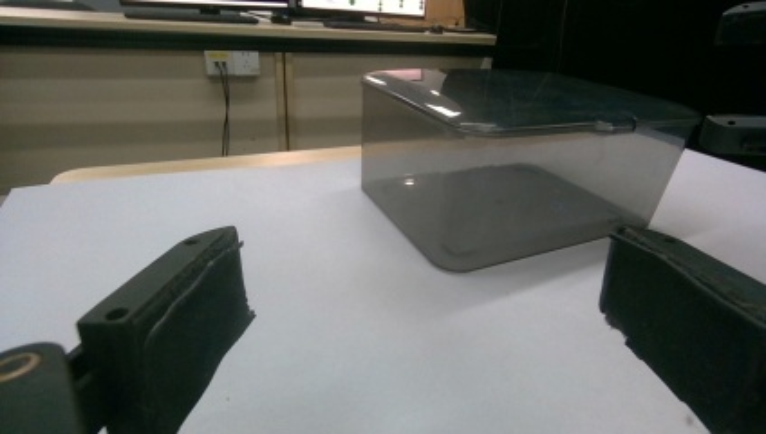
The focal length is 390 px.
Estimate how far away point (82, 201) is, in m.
0.318
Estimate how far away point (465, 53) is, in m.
1.313
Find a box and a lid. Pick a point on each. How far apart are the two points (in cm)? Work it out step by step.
Box: at (519, 160), depth ≈ 23.7 cm
Lid: at (490, 102), depth ≈ 26.1 cm
Gap across the image ≈ 4.3 cm
Depth gap = 26.1 - 23.7 = 2.4 cm
Straight-line distance = √(gap across the image² + depth gap²) = √(4.3² + 2.4²) = 4.9 cm
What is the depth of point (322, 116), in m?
1.569
